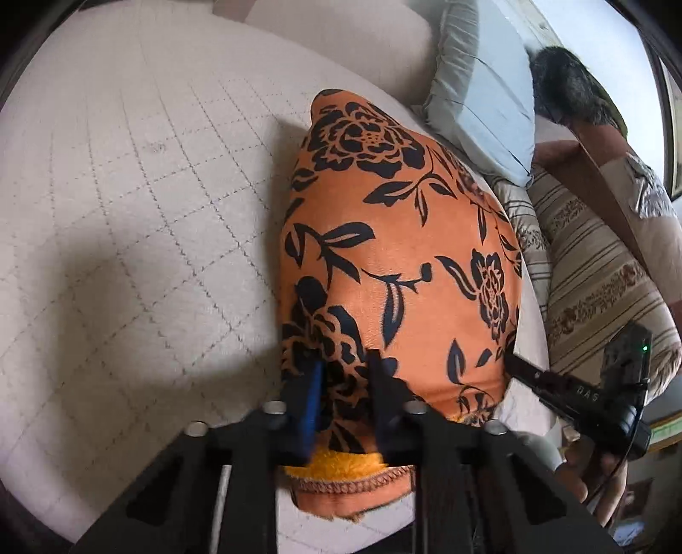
Need depth of the spot at (325, 371) from the camera.
Options: 47 mm | 103 mm
103 mm
Estimate the camera's range to the spot at (309, 332).
Options: 51 mm | 110 mm | 75 mm
110 mm
How far is the spot at (166, 468) from the spot at (309, 332)?
Options: 154 mm | 78 mm | 110 mm | 56 mm
78 mm
